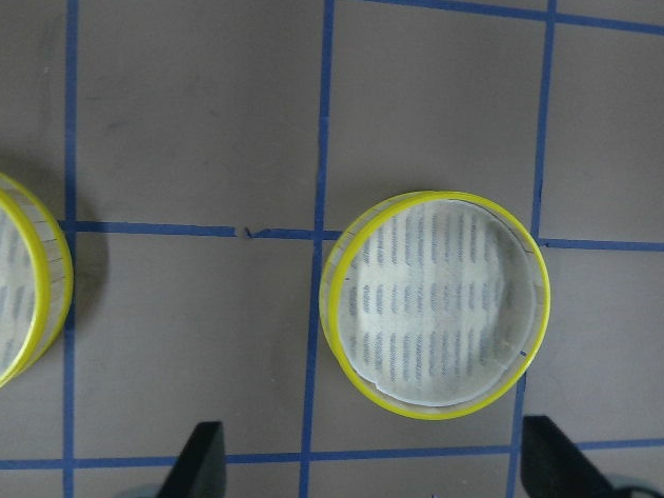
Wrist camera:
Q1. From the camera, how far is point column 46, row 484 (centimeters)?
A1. Roughly 49.2 centimeters.

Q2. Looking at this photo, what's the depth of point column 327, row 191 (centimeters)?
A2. Roughly 49.9 centimeters.

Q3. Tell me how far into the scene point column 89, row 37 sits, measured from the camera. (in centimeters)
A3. Roughly 45.2 centimeters.

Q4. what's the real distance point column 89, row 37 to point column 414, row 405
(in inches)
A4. Roughly 18.5 inches.

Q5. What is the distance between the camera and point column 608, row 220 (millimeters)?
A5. Roughly 544 millimeters.

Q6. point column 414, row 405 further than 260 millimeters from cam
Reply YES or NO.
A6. YES.

